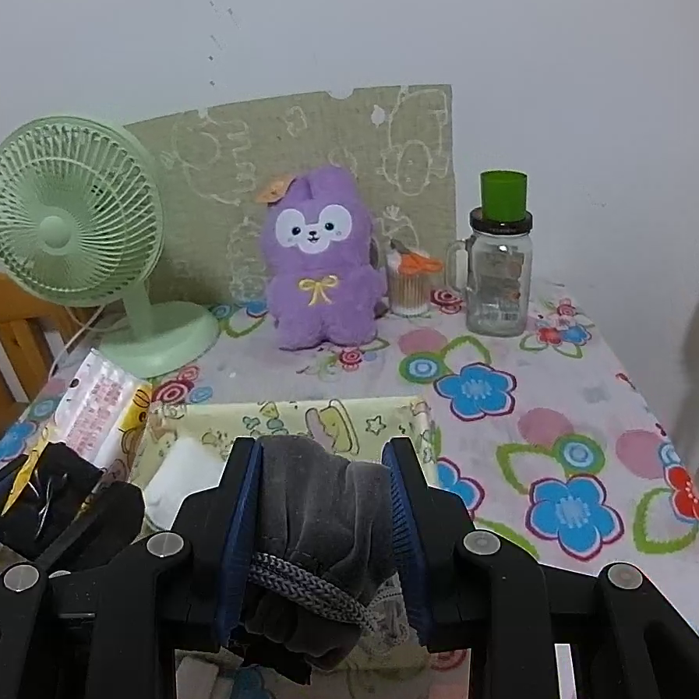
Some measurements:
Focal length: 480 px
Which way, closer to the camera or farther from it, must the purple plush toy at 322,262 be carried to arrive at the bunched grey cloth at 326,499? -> closer
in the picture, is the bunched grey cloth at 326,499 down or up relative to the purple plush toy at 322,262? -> down
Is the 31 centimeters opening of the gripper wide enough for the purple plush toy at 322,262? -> yes
